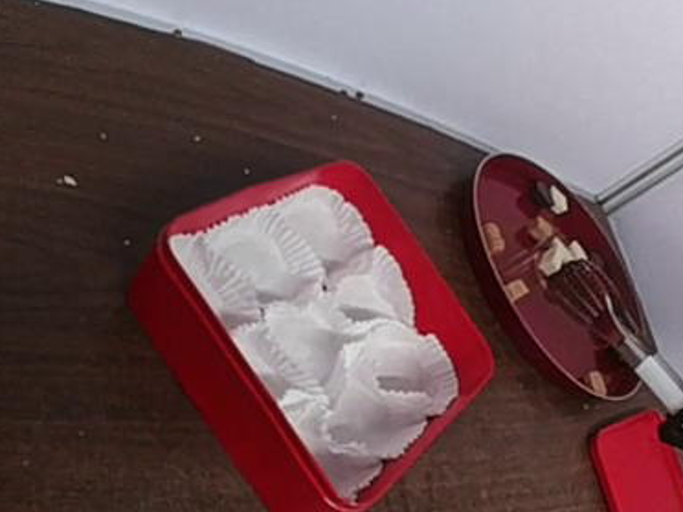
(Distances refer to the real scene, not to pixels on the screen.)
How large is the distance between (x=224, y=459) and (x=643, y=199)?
2.620 ft

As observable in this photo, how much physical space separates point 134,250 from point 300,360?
0.12m

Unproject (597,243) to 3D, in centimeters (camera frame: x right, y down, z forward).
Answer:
(32.5, -2.2, 74.5)

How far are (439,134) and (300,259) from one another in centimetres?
31.6

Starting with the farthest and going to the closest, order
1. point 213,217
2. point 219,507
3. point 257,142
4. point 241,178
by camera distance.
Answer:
1. point 257,142
2. point 241,178
3. point 213,217
4. point 219,507

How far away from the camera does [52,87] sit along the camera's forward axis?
0.39 m

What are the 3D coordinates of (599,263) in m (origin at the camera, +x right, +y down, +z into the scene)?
(0.316, 0.003, 0.718)

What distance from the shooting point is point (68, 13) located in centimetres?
43.1

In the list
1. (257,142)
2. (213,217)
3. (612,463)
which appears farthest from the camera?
(612,463)

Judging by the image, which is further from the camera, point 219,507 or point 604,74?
point 604,74

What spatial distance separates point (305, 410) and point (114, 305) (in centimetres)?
12.6

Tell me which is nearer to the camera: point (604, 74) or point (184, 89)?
point (184, 89)

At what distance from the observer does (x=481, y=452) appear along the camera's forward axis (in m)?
0.45

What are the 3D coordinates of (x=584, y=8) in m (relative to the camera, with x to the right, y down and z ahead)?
(0.251, -0.267, 0.587)

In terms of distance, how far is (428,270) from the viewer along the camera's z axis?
43.4 centimetres

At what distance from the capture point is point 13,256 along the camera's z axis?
31.3 centimetres

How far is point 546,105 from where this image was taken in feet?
2.34

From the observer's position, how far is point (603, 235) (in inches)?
29.33

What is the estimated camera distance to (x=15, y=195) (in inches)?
13.08

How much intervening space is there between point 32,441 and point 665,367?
466 mm

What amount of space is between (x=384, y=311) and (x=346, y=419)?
92 mm

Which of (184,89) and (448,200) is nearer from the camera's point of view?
(184,89)

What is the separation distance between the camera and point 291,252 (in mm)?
408
